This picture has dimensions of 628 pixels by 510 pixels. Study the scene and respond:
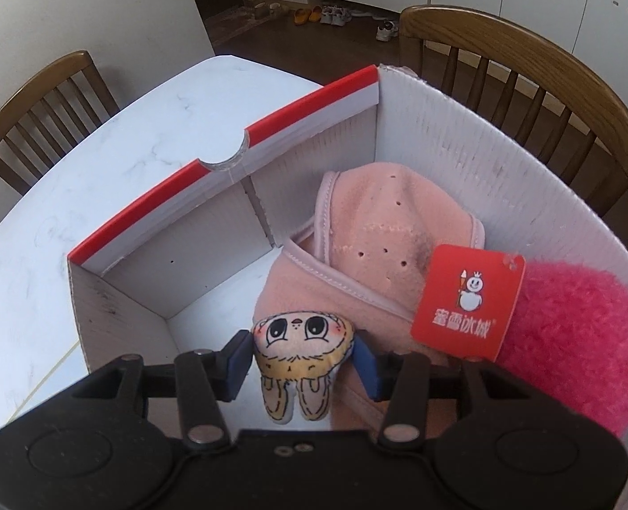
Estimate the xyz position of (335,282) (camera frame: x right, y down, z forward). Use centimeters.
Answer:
(1.1, 1.3, 16.5)

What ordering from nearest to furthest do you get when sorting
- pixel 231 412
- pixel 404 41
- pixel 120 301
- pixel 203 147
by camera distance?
pixel 120 301
pixel 231 412
pixel 203 147
pixel 404 41

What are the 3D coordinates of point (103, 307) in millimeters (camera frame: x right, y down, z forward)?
(-107, 26, 144)

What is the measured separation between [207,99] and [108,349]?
1.091 feet

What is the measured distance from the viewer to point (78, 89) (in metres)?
0.714

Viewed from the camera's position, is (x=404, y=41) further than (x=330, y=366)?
Yes

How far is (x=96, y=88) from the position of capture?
725 mm

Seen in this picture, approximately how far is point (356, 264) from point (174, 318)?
14.4cm

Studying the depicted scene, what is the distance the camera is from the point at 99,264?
0.497ft

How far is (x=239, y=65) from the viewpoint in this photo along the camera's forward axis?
1.281 feet

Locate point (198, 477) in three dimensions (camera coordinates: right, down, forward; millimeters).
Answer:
(-20, 39, 46)

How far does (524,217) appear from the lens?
155mm

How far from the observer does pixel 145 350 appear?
16.3 cm

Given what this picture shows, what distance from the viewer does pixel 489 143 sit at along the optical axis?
0.148 m

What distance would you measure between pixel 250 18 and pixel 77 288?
280.5 centimetres

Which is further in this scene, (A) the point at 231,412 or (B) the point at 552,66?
(B) the point at 552,66

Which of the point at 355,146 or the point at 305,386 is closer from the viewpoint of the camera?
the point at 305,386

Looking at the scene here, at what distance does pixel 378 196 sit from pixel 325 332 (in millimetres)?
82

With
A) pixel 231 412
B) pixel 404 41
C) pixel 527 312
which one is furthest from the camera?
pixel 404 41

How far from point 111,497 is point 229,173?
0.158m

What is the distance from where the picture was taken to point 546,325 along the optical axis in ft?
0.321

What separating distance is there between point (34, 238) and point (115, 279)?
269 millimetres

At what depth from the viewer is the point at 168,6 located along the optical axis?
2.645 feet
